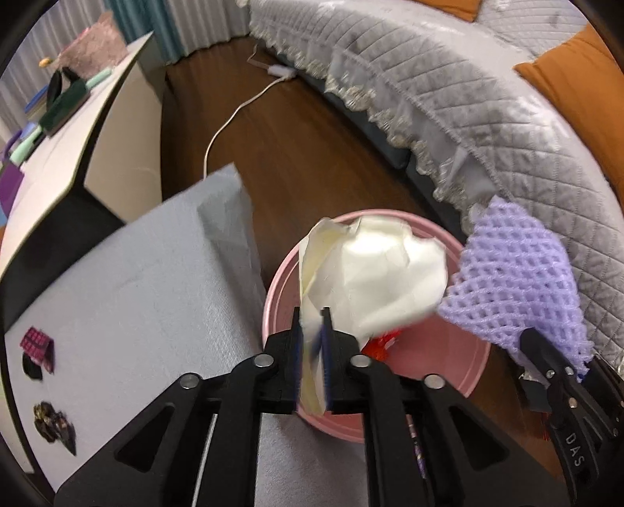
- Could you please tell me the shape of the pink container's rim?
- The pink container's rim is round.
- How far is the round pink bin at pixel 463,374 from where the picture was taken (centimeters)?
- around 20.1cm
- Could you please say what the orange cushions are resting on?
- The grey quilted sofa cover.
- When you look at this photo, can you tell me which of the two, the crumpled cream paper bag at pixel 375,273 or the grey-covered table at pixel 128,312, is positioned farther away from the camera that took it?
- the grey-covered table
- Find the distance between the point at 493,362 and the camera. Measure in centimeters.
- around 41.7cm
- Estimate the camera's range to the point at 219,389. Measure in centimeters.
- around 6.7cm
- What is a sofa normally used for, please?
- A sofa is normally used for sitting or lounging on.
